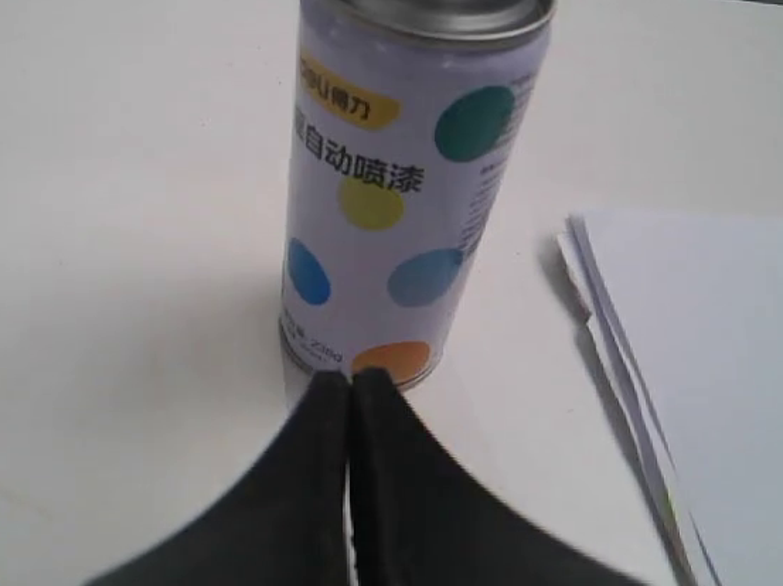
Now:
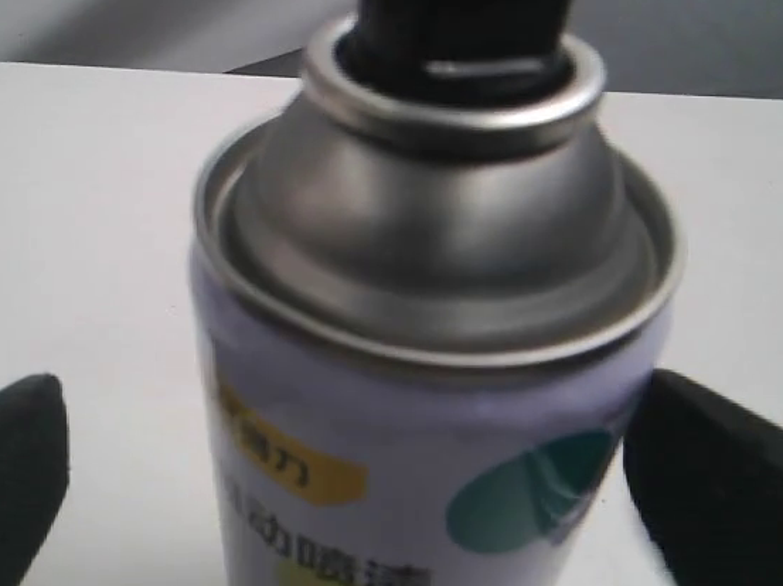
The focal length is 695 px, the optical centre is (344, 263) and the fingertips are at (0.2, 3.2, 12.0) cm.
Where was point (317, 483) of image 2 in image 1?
[373, 116]
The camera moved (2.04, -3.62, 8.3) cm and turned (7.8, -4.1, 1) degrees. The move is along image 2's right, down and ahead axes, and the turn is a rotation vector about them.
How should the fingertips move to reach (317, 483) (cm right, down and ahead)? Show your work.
Match in image 1: (373, 116)
Lens distortion: small
Corrected for the turn = (373, 116) rotated by (-7.8, 4.1, -1) degrees = (420, 211)
Parallax in y = 211 - 483 = -272 px
Pixels from centre = 211 - 263 = -52 px
Depth = (focal length · move down - pixels from centre · move ahead) / parallax = (695 · (-3.62) - (-52) · 8.3) / (-272) = (-2515.9 - (-431.6)) / (-272) = -2084.3 / (-272) = 7.7 cm
Right of the camera = (x - centre x) · depth / focal length = (317 - 344) · 7.7 / 695 = -0.3 cm
Down from the camera = (y - centre y) · depth / focal length = (483 - 263) · 7.7 / 695 = 2.4 cm
Offset = (right, down, depth) - fingertips = (-0.3, 2.4, 7.7) - (0.2, 3.2, 12.0) = (-0.5, -0.8, -4.3) cm
If I closed now, would that point be between the fingertips? no
